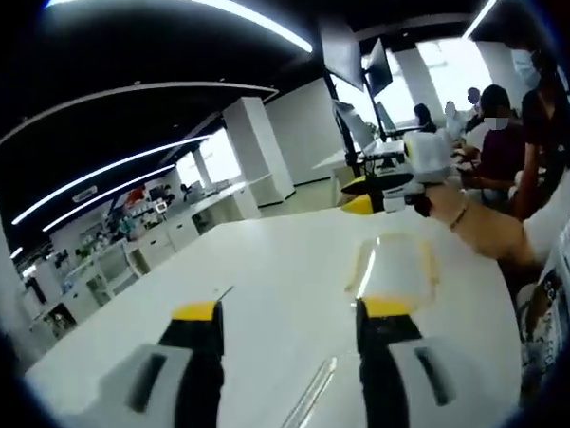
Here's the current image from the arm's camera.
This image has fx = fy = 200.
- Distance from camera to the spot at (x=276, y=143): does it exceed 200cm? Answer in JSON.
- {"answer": true}
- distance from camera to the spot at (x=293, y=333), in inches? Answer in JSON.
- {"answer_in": 10.8}
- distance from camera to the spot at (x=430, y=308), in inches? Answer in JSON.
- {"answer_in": 8.0}
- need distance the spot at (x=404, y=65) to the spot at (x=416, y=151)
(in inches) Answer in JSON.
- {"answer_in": 185.4}
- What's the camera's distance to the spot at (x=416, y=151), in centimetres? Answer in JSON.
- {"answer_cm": 23.5}
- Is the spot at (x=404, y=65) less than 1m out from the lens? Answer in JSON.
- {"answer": false}
